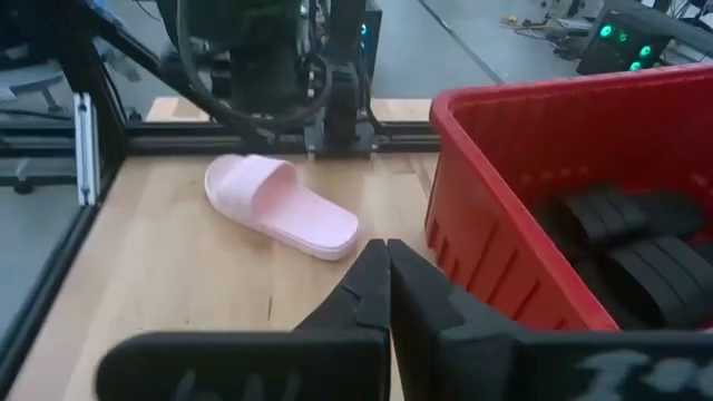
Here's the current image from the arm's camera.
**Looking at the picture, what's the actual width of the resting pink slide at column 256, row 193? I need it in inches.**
About 3.8 inches

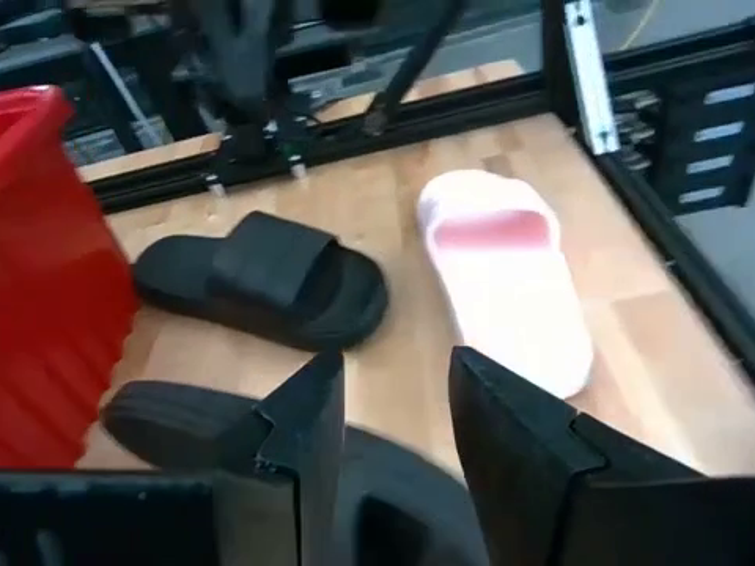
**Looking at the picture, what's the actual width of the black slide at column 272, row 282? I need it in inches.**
About 3.8 inches

